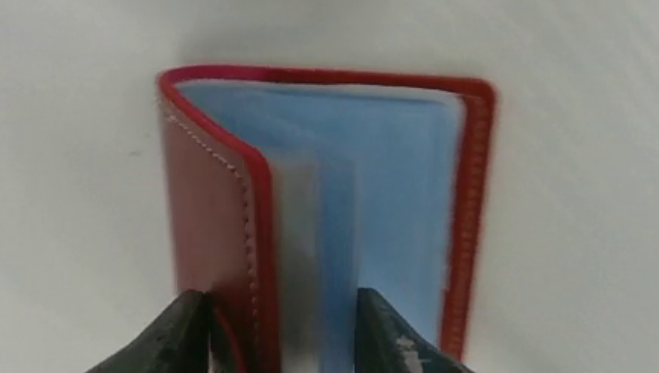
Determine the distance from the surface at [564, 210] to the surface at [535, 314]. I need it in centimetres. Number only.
3.3

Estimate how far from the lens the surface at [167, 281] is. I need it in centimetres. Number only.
20.2

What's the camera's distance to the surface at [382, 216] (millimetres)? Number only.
163

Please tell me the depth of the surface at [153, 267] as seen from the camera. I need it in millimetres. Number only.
201

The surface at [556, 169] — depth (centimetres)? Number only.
16.4

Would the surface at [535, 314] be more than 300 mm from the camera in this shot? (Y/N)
N.

